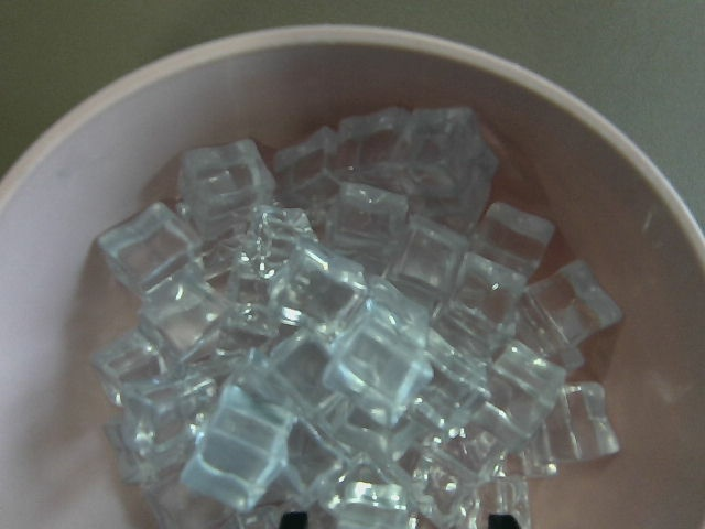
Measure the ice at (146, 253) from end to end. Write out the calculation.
Physical size ≈ 2.8 cm
Edges: (114, 272), (190, 228)
Size in pixels = √((190 - 114)² + (272 - 228)²) = 88 px
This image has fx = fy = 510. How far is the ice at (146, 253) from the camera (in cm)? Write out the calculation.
Depth = focal length · physical size / size in pixels = 510 · 2.8 / 88 = 16.2 cm
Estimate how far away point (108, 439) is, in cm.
18.1
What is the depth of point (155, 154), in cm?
14.7
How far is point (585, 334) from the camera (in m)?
0.162
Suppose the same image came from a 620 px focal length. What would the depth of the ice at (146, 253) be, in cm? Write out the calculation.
Depth = focal length · physical size / size in pixels = 620 · 2.8 / 88 = 19.7 cm
